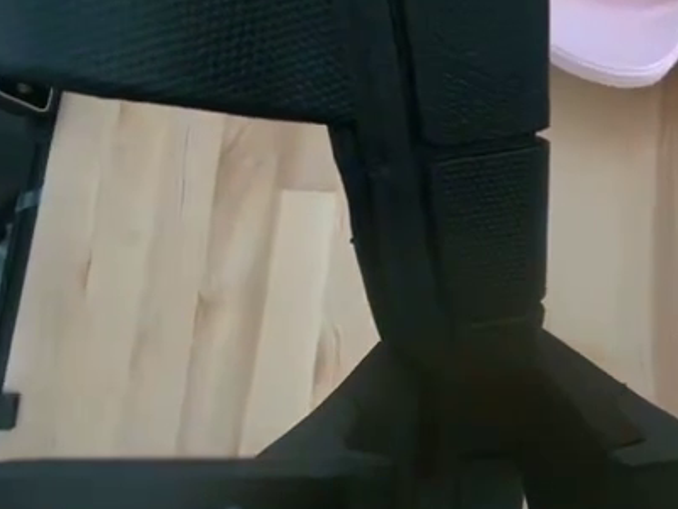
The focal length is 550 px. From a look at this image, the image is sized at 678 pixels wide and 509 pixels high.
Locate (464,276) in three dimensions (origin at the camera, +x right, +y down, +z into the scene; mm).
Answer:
(17, 3, 72)

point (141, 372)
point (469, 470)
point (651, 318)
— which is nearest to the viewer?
point (469, 470)

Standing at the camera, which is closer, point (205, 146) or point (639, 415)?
point (639, 415)

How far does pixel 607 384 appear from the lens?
7.3 centimetres

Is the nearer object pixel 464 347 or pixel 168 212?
pixel 464 347

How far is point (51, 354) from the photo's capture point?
0.43m

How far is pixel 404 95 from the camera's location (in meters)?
0.06

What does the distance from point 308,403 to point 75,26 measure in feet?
1.08

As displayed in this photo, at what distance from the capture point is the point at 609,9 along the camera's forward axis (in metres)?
0.27

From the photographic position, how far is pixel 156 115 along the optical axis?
1.423 feet

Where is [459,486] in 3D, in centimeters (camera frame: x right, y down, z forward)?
(1.9, 3.7, 8.5)

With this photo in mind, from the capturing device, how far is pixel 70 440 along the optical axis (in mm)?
416

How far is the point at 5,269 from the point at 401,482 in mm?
460

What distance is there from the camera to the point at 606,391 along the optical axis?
7.2cm

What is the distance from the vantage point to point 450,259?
7.1 centimetres

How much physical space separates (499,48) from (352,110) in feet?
0.06

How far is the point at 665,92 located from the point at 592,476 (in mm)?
332

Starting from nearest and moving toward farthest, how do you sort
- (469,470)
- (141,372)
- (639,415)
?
(639,415)
(469,470)
(141,372)

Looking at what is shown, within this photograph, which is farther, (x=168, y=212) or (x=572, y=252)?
(x=168, y=212)

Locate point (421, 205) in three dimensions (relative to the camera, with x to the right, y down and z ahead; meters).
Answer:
(0.011, -0.006, 0.069)

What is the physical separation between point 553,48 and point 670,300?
16.1 centimetres

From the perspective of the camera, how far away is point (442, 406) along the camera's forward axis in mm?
81
